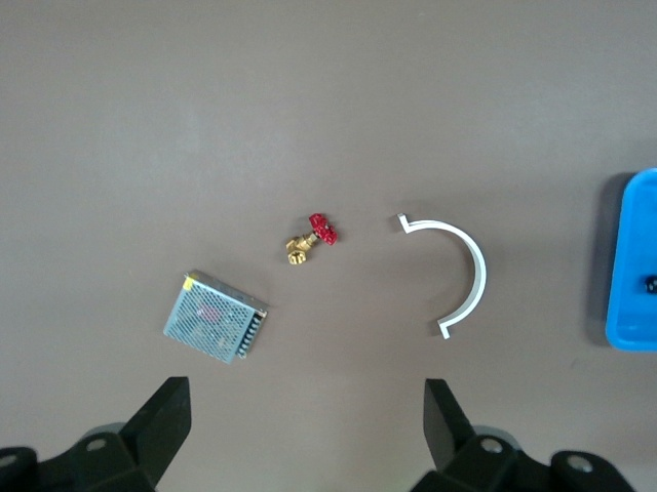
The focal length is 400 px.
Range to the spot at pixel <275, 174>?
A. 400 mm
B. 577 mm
B
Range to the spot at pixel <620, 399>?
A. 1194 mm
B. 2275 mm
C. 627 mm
C
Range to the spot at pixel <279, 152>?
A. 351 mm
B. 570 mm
B
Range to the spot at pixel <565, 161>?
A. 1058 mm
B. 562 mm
B
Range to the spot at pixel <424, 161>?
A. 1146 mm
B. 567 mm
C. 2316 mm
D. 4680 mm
B
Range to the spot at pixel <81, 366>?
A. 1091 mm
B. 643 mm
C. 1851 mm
B
